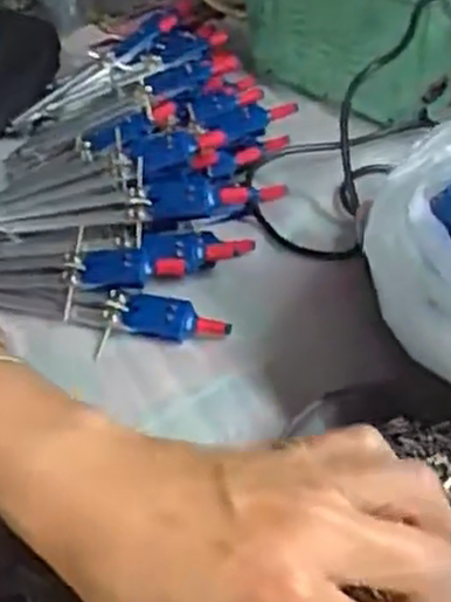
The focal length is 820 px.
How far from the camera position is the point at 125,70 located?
0.593m

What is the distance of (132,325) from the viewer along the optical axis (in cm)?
43.9

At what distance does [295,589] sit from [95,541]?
0.212 ft

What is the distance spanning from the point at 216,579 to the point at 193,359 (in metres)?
0.194

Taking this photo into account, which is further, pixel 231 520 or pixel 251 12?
pixel 251 12

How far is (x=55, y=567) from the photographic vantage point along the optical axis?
0.265 meters

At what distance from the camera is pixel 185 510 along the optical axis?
0.835 feet

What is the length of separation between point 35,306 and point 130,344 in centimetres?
5.8

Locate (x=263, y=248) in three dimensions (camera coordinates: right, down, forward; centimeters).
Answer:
(2.3, -3.1, 48.9)

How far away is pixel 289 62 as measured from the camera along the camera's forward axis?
1.987 feet

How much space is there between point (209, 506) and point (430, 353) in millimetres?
133

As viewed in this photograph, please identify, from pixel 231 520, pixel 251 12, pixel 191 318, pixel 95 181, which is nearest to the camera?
pixel 231 520

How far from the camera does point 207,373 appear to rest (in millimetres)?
427

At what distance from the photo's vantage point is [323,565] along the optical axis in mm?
251

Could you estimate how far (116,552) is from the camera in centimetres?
25.5

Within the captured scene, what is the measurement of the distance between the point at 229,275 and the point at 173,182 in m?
0.061

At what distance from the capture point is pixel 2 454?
0.273m

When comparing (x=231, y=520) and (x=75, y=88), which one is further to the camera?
(x=75, y=88)

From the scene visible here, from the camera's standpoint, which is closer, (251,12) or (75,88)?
(75,88)

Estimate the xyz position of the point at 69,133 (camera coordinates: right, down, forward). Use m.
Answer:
(-0.100, -0.108, 0.538)

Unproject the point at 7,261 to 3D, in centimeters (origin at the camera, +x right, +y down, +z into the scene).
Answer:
(-12.3, -2.2, 47.1)

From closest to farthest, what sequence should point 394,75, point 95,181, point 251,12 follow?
point 95,181 < point 394,75 < point 251,12

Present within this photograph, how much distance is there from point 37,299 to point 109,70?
21.7 centimetres
